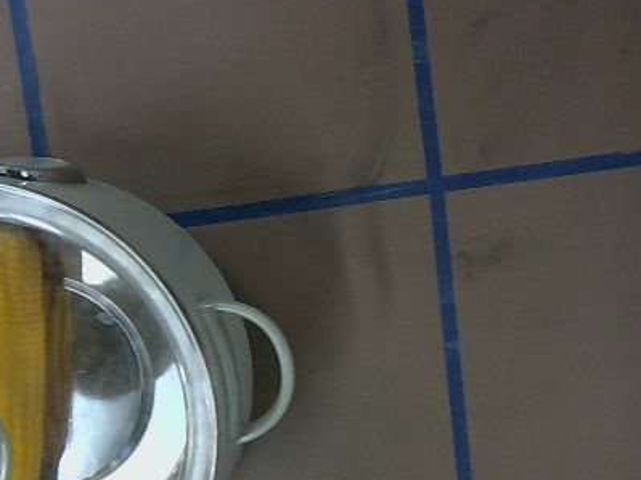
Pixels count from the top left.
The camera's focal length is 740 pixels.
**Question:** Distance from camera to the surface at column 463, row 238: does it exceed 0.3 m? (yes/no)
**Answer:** yes

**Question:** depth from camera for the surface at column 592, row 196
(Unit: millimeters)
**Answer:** approx. 466 mm

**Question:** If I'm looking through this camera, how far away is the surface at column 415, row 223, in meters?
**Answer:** approx. 0.468 m

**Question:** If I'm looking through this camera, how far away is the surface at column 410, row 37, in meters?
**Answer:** approx. 0.462 m

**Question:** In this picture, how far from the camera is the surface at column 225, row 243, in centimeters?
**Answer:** approx. 47.0 cm

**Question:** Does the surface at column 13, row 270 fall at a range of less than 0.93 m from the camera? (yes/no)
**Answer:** yes

